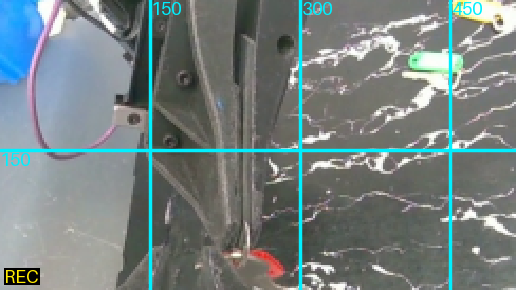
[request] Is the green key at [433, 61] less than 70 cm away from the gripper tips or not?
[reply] Yes.
